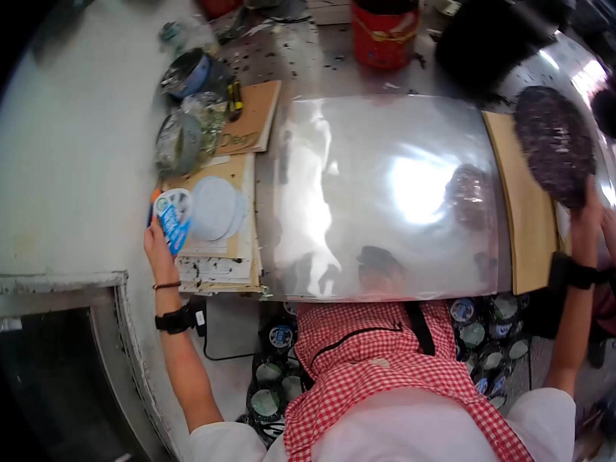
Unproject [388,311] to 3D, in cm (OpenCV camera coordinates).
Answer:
(17.5, 17.8, 47.8)

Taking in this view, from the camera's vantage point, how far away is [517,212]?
13.90 inches

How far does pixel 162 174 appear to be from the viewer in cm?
54.9

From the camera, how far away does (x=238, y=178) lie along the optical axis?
1.696 feet

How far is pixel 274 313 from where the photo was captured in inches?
44.44

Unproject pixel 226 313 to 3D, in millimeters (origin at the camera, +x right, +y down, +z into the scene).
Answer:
(-323, 313, 837)

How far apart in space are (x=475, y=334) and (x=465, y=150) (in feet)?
3.15

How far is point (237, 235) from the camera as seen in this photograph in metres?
0.51

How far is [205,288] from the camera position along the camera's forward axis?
52.9 centimetres

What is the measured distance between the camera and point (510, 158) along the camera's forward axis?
0.36 meters

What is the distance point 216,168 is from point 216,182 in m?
0.04

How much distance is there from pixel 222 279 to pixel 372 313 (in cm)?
35.1

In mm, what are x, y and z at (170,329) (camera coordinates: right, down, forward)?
(-229, 155, 313)

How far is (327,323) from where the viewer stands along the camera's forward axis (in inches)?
19.66

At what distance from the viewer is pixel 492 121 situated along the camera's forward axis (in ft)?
1.24

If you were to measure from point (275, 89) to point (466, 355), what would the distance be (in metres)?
1.29
